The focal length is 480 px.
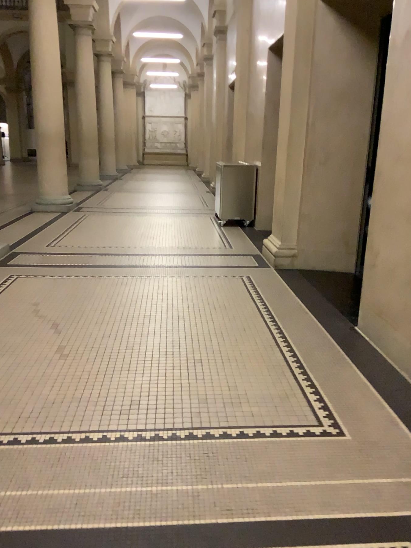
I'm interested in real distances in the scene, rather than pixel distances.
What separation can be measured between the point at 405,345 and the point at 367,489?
1182 mm

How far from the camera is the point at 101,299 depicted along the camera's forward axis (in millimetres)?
4095

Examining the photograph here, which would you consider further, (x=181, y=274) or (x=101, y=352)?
(x=181, y=274)

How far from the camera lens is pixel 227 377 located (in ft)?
9.18

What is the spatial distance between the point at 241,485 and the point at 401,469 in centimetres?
68

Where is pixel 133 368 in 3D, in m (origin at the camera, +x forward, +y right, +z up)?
(2.88, -0.43, -0.56)

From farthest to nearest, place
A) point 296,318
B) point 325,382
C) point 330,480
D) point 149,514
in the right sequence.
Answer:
point 296,318
point 325,382
point 330,480
point 149,514

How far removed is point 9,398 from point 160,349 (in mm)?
961

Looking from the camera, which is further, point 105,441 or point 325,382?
point 325,382

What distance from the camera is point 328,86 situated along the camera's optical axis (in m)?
4.84

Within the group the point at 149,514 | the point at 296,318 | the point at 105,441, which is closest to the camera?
the point at 149,514

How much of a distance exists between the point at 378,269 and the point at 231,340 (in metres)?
1.10

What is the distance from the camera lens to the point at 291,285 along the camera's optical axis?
4625mm

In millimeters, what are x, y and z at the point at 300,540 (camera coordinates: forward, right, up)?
(1656, 325, -910)

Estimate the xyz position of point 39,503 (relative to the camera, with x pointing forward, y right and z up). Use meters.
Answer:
(1.80, -0.62, -0.85)

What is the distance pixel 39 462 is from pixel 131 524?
0.54 meters

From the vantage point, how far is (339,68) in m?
4.79

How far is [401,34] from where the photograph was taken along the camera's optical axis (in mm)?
2892

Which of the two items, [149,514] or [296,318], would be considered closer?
[149,514]

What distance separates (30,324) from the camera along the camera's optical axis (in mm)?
3537

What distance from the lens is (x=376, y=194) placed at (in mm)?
3256

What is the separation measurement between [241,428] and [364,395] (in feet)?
2.48

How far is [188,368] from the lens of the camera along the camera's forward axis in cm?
290
